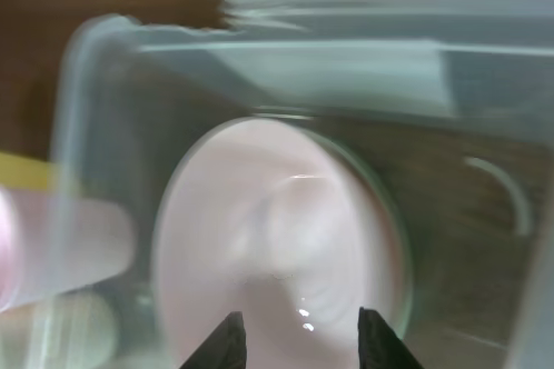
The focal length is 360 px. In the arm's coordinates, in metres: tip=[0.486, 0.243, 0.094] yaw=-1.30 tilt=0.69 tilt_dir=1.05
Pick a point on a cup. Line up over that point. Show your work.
Cup: pixel (15, 276)
Going straight down, the gripper lands at: (391, 277)
Error right in the picture ~ -0.195 m
Error up in the picture ~ -0.006 m
Picture right, in the arm's axes = (cos(yaw), sin(yaw)) = (cos(-1.30), sin(-1.30)) = (0.267, -0.964)
Picture up, in the arm's axes = (-sin(yaw), cos(yaw)) = (0.964, 0.267)
Move = error right * picture right + error up * picture up = -0.195 * (0.267, -0.964) + (-0.006) * (0.964, 0.267) = (-0.058, 0.186) m
Target = tip + move = (0.486, 0.243) + (-0.058, 0.186) = (0.428, 0.429) m
Length of the move = sqrt((-0.058)**2 + 0.186**2) = 0.195 m
Lined up to begin with (within 0.02 m)? 0.195 >= 0.02, so no
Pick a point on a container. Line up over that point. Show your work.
Container: pixel (514, 81)
Going straight down, the gripper lands at: (391, 277)
Error right in the picture ~ 0.053 m
Error up in the picture ~ 0.088 m
Picture right, in the arm's axes = (cos(yaw), sin(yaw)) = (cos(-1.30), sin(-1.30)) = (0.267, -0.964)
Picture up, in the arm's axes = (-sin(yaw), cos(yaw)) = (0.964, 0.267)
Move = error right * picture right + error up * picture up = 0.053 * (0.267, -0.964) + 0.088 * (0.964, 0.267) = (0.099, -0.028) m
Target = tip + move = (0.486, 0.243) + (0.099, -0.028) = (0.585, 0.215) m
Length of the move = sqrt(0.099**2 + (-0.028)**2) = 0.103 m
Lined up to begin with (within 0.02 m)? 0.103 >= 0.02, so no
